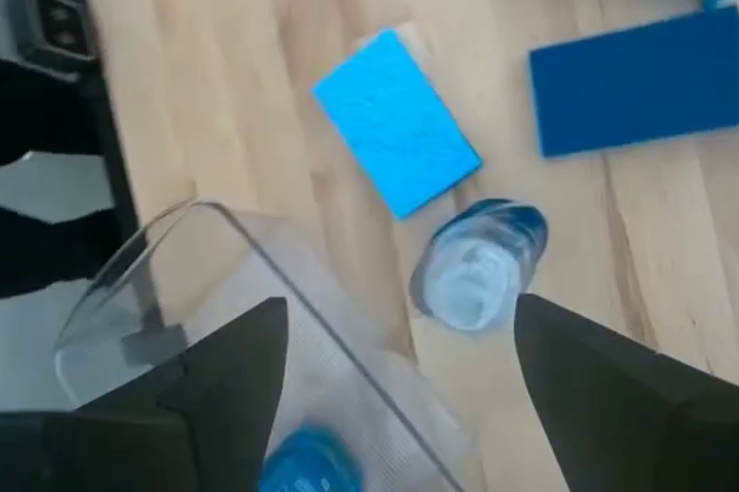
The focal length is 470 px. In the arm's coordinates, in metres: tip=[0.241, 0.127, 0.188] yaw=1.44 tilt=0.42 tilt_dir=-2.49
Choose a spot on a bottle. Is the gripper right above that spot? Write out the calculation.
Bottle: at (477, 263)
Where the gripper would land: (430, 287)
Offset right in the picture ≈ 0.014 m
Offset up in the picture ≈ 0.008 m
Picture right, in the arm's axes = (cos(yaw), sin(yaw)) = (cos(1.44), sin(1.44)) = (0.130, 0.991)
Picture up, in the arm's axes = (-sin(yaw), cos(yaw)) = (-0.991, 0.130)
Move = offset right × picture right + offset up × picture up = 0.014 × (0.130, 0.991) + 0.008 × (-0.991, 0.130) = (-0.006, 0.015) m
Goal = tip + move = (0.241, 0.127) + (-0.006, 0.015) = (0.235, 0.142) m
Distance to move = √((-0.006)² + 0.015²) = 0.016 m
Lined up (within 0.02 m)? 0.016 < 0.02, so yes
